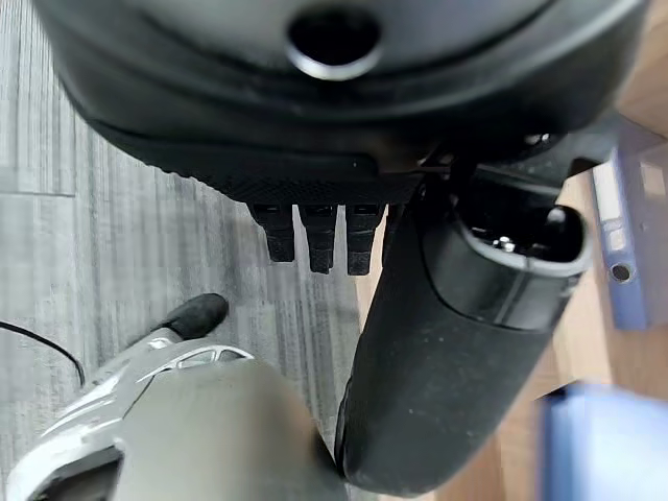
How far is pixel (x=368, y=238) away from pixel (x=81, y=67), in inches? 4.3 inches
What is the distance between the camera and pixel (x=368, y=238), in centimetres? 14.3 centimetres
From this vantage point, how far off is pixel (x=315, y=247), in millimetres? 162 millimetres
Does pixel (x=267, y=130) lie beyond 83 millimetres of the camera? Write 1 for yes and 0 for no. 0
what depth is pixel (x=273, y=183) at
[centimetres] 7.9 centimetres
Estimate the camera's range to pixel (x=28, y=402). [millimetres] 482 millimetres
